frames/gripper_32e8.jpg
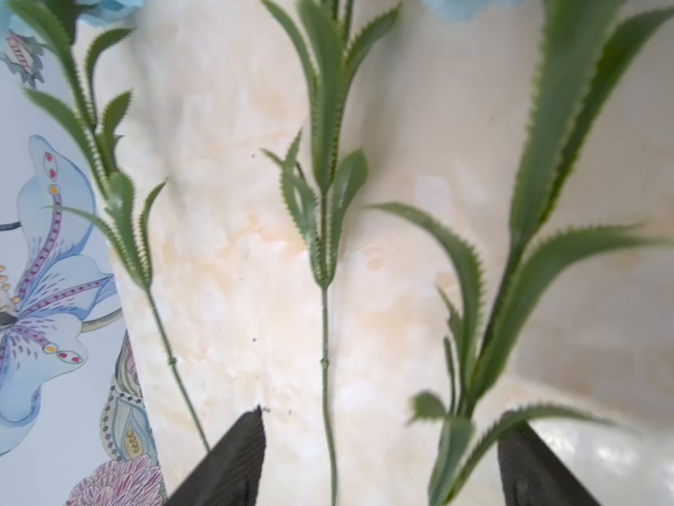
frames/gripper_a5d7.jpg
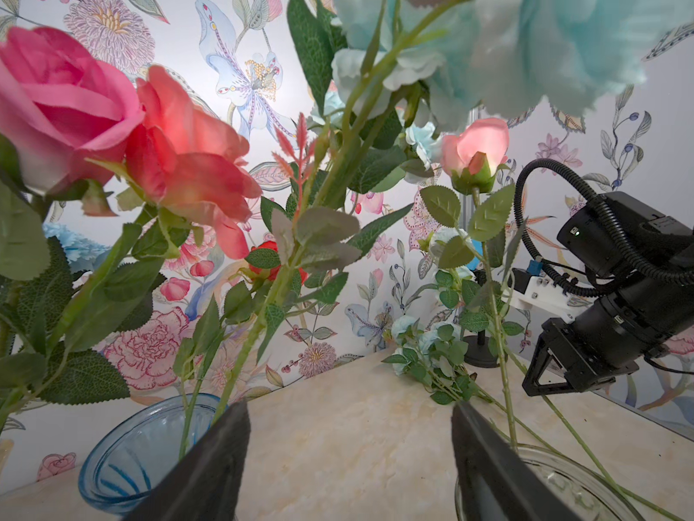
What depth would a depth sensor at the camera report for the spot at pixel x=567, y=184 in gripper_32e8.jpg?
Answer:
0.081 m
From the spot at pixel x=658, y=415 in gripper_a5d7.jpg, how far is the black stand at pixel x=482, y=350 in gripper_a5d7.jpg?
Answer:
0.302 m
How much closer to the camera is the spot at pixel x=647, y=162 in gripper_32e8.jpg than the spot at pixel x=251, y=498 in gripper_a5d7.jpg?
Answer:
0.342 m
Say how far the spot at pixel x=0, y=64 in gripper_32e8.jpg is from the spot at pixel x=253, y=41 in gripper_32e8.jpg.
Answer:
0.250 m
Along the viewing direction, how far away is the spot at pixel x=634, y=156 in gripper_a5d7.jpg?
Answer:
0.499 m
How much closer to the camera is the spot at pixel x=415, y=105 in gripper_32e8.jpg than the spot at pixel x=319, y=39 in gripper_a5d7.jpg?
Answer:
0.022 m
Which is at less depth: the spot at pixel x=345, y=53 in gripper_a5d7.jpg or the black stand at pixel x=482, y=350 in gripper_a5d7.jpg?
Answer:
the spot at pixel x=345, y=53 in gripper_a5d7.jpg
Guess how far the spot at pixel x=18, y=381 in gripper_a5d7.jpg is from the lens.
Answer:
0.147 m
